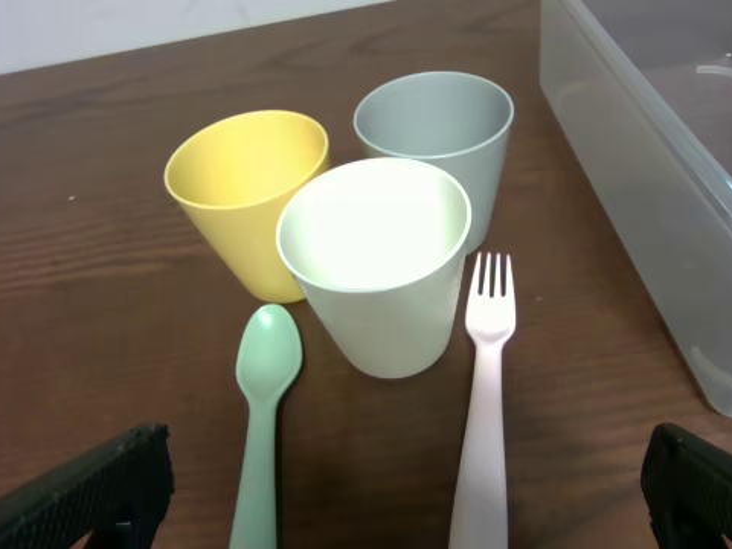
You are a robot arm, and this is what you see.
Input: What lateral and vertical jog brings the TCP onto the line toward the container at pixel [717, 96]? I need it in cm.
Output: Right by 23.7 centimetres; up by 3.1 centimetres.
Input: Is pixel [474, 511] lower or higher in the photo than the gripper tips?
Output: Lower.
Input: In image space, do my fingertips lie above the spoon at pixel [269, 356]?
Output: No.
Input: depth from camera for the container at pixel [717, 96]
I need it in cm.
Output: 36.6 centimetres.
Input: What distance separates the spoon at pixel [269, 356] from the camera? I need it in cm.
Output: 25.0 centimetres.
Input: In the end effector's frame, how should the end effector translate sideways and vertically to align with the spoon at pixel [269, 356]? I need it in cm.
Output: Left by 6.5 centimetres; down by 7.4 centimetres.
